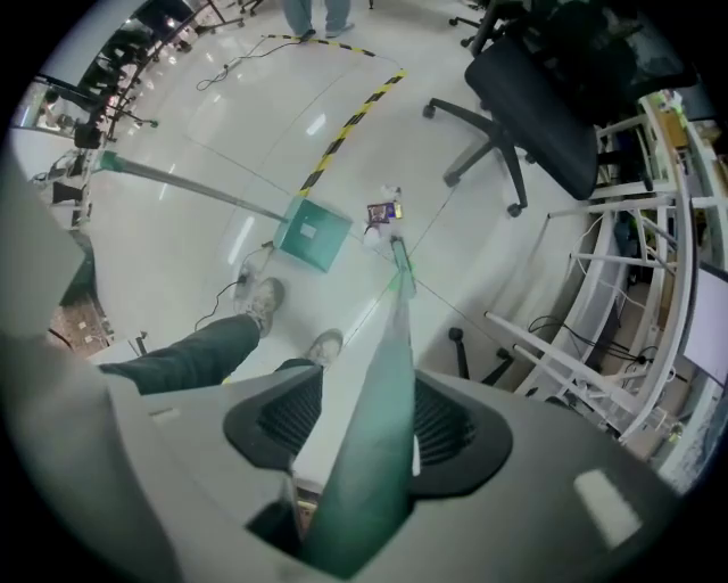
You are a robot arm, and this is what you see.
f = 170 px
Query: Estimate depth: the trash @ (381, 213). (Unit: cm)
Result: 65.5
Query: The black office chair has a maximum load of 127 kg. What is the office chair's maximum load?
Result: 127 kg
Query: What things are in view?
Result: A green dustpan, a broom-like green tool, some litter, a black office chair, cables, striped floor tape and people's legs are in view.
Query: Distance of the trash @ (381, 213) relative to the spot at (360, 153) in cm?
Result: 29.4
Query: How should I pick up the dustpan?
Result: By its long handle
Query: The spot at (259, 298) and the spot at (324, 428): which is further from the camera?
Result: spot at (324, 428)
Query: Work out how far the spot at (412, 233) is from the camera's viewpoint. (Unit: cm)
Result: 69.2
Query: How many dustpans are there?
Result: There is one dustpan.
